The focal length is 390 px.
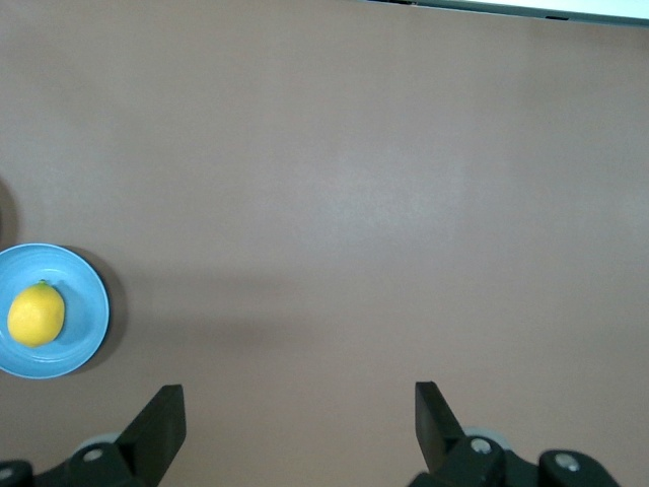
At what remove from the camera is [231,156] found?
592 mm

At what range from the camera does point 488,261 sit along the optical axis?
618mm

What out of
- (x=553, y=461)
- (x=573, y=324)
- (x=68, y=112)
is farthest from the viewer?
(x=573, y=324)

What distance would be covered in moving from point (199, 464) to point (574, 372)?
61.9cm

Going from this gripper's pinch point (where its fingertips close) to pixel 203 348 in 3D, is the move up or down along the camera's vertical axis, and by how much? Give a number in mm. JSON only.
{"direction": "down", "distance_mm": 99}

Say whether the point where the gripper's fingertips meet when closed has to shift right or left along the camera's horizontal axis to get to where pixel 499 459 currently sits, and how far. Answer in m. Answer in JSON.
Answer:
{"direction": "right", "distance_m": 0.055}

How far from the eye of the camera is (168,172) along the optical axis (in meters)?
0.59

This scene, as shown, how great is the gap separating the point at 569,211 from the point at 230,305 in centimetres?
55.4

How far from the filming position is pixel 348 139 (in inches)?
23.60

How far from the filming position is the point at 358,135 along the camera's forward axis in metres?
0.60

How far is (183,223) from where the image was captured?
593 millimetres

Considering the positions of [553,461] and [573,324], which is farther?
[573,324]

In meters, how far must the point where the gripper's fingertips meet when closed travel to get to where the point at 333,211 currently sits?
0.45

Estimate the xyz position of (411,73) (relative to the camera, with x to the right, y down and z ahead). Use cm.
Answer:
(12.9, -26.3, 60.0)

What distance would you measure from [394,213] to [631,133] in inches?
15.84

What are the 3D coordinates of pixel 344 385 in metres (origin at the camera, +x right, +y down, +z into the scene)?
(0.027, 0.220, 0.615)

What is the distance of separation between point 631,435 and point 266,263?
662 mm

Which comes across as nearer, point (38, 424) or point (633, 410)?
point (38, 424)

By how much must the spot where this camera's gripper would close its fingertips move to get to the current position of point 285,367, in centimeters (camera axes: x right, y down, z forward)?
(-5.3, 13.1, 44.6)

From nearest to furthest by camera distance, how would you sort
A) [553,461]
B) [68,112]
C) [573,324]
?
[553,461], [68,112], [573,324]

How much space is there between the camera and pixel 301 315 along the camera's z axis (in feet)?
1.99

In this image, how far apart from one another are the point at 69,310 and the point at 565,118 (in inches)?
32.31

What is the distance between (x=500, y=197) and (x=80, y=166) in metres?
0.64

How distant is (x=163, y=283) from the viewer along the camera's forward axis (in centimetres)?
59.5

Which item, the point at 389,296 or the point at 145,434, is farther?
the point at 389,296

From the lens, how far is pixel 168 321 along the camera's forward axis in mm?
598

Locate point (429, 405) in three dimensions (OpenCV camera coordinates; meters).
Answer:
(0.034, 0.053, 0.130)
